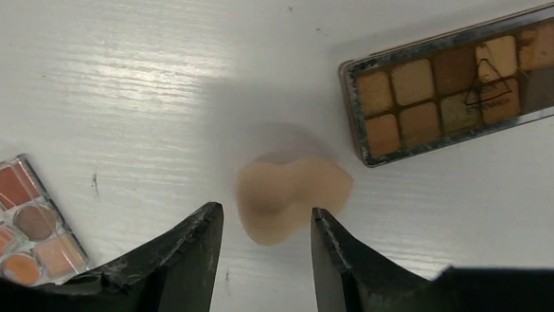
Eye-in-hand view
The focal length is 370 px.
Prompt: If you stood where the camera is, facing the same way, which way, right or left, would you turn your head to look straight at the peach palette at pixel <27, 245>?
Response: left

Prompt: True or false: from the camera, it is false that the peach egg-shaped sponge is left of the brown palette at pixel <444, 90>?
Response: false

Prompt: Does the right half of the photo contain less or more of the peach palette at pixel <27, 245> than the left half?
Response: less

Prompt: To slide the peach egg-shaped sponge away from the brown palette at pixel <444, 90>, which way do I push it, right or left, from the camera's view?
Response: left

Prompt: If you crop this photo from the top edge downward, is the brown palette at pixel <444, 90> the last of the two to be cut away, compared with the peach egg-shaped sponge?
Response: no

